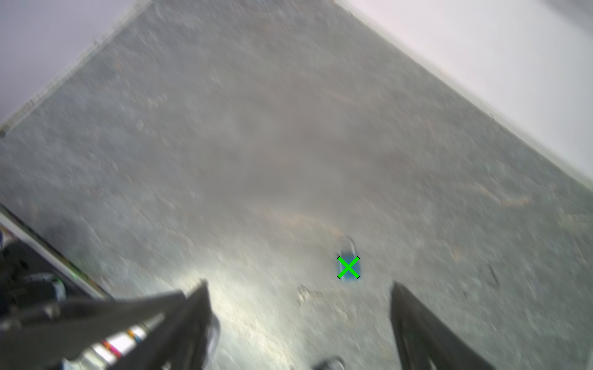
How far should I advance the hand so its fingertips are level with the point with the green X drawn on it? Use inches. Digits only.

7.8

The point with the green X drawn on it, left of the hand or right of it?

right

